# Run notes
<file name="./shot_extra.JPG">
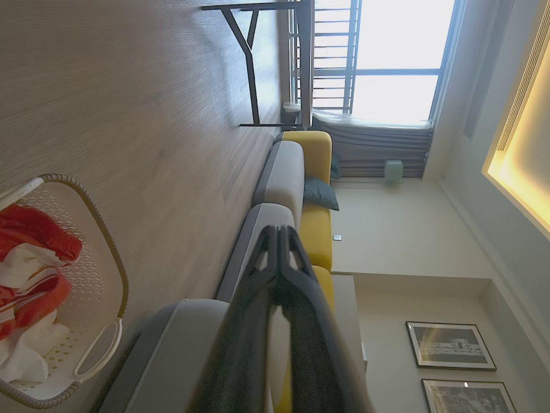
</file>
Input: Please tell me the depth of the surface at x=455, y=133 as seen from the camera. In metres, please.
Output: 3.72
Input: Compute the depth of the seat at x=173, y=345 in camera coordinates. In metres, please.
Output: 0.71
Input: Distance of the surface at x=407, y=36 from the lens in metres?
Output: 3.38
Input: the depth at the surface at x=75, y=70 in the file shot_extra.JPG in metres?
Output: 0.59
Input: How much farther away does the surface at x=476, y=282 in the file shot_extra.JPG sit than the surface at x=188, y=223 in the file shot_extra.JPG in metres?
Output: 1.55
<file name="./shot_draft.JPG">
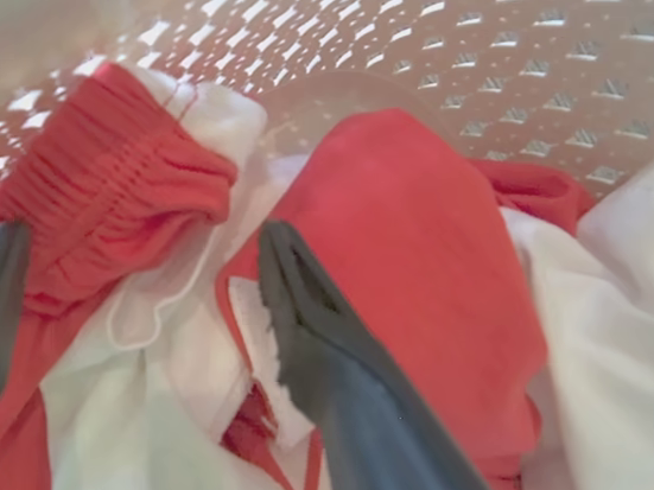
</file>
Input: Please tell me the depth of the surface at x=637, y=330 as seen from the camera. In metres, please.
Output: 0.16
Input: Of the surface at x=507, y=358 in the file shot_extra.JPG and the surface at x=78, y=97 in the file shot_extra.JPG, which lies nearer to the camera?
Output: surface at x=78, y=97 in the file shot_extra.JPG
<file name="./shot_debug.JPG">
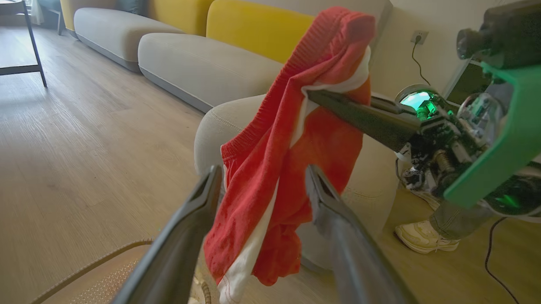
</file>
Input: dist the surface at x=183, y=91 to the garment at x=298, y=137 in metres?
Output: 1.31
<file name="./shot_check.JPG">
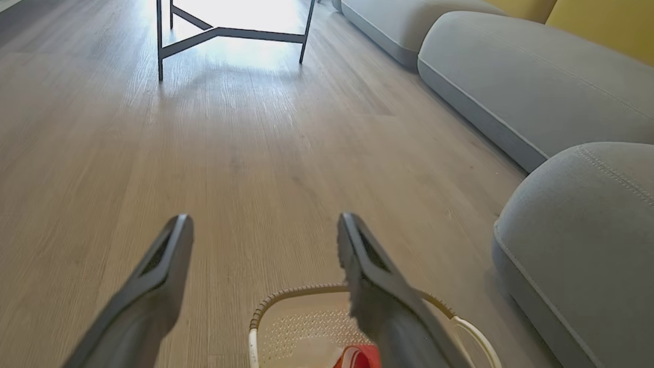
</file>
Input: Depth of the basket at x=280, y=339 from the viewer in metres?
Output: 0.52
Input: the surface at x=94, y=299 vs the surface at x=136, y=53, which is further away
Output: surface at x=136, y=53
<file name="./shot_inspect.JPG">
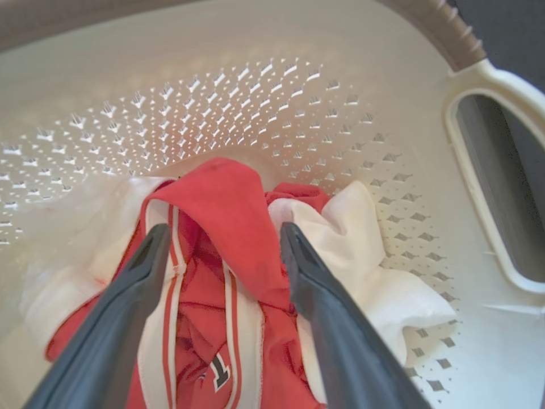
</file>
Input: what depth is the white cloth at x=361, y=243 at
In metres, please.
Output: 0.19
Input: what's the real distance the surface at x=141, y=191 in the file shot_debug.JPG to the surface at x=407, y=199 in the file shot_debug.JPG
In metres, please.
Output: 1.14
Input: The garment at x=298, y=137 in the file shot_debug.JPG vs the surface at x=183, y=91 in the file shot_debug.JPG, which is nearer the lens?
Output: garment at x=298, y=137 in the file shot_debug.JPG
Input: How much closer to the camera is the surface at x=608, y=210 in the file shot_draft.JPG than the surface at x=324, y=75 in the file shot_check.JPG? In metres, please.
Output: 1.51
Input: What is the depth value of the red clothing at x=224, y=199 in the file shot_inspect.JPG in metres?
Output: 0.16
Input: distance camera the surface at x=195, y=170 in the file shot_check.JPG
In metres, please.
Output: 0.92
